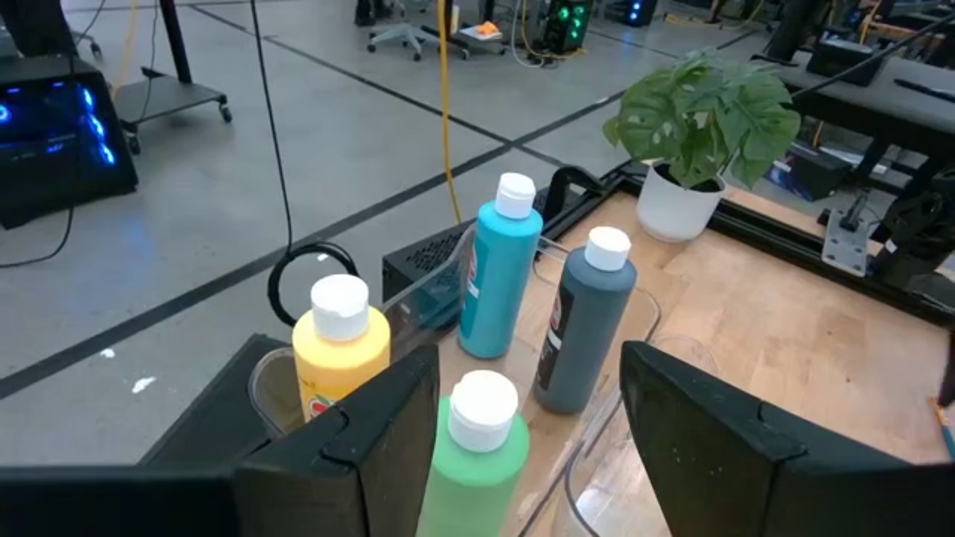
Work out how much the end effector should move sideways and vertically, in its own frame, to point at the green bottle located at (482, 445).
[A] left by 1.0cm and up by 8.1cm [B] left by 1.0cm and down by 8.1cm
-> B
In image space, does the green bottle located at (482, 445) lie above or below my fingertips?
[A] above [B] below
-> B
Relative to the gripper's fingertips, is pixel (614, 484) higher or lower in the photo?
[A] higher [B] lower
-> B
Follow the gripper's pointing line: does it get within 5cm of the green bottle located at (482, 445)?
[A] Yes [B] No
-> B
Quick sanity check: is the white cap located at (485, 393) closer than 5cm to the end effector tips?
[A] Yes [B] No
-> B
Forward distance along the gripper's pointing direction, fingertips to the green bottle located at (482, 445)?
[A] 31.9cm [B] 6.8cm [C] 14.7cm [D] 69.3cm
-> B
